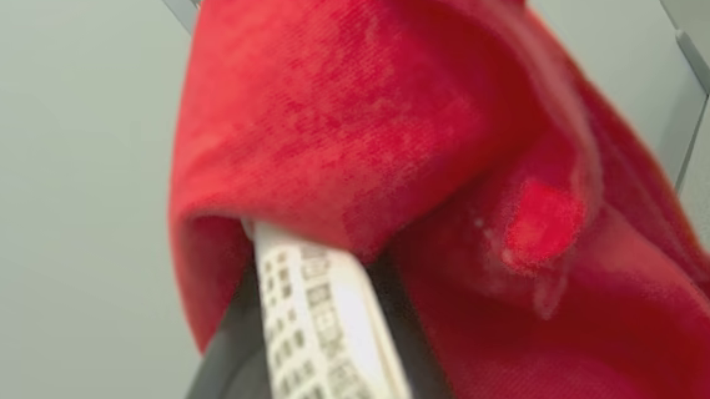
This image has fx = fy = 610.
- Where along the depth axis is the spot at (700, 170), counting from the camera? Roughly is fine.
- Its depth is about 0.71 m.
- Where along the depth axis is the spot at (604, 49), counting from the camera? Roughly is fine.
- Its depth is about 1.15 m.
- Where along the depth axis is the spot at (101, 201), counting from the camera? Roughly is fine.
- Its depth is about 0.55 m.
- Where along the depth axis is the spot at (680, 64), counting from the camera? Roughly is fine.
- Its depth is about 1.32 m.
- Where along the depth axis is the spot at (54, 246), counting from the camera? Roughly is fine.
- Its depth is about 0.51 m.
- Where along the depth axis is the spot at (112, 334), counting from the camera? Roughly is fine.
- Its depth is about 0.53 m.
